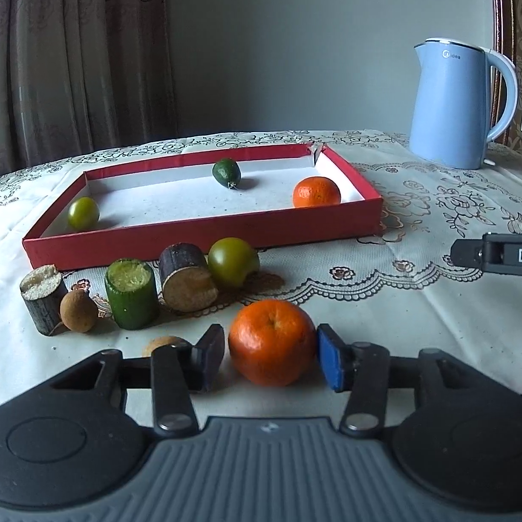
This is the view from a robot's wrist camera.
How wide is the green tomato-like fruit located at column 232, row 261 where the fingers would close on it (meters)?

0.031 meters

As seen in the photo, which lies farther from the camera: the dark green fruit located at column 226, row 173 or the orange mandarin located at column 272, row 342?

the dark green fruit

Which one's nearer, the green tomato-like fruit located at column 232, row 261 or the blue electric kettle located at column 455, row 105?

the green tomato-like fruit

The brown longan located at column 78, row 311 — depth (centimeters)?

16.7 centimeters

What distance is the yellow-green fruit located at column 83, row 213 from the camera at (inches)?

10.6 inches

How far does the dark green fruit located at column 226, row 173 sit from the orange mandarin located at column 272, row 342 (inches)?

10.0 inches

